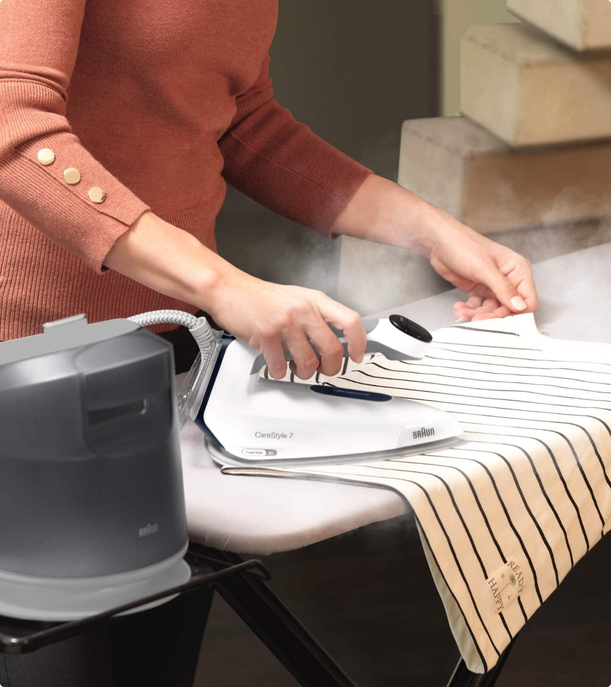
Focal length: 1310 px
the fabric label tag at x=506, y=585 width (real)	0.04 meters
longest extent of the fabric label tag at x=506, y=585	0.05 meters
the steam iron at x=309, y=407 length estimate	0.28 meters
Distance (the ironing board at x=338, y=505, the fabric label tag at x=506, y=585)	0.21 meters
